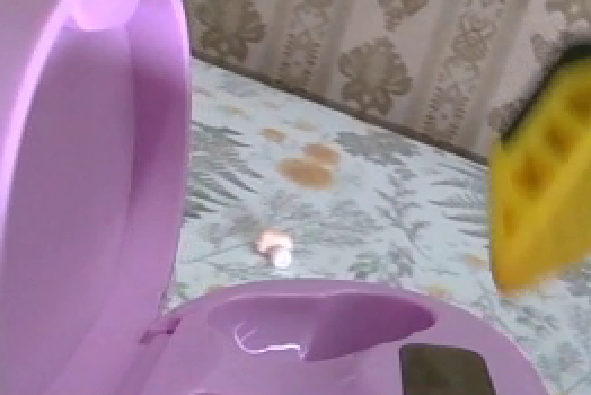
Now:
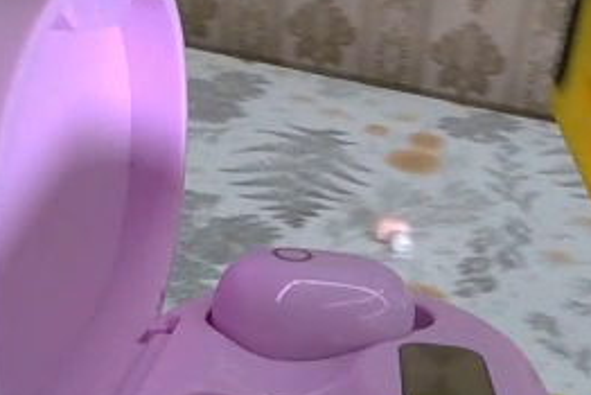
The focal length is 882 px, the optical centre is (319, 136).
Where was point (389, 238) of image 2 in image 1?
[270, 251]
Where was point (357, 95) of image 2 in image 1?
[258, 96]
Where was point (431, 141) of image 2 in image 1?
[327, 154]
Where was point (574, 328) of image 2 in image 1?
hidden
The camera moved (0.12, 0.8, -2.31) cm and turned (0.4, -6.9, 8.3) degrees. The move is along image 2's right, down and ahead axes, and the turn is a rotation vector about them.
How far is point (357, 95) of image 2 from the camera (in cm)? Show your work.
Same point in image 1: (258, 96)
Lens distortion: small
With the camera's turn undone = (258, 96) rotated by (-0.4, 6.9, -8.3) degrees = (359, 104)
Disparity in y = 104 - 95 = 9 px, too small to triangulate
Depth ≈ 74.9 cm
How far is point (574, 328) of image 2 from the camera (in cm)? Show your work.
Same point in image 1: hidden, so can't triangulate
Depth ≈ 46.6 cm
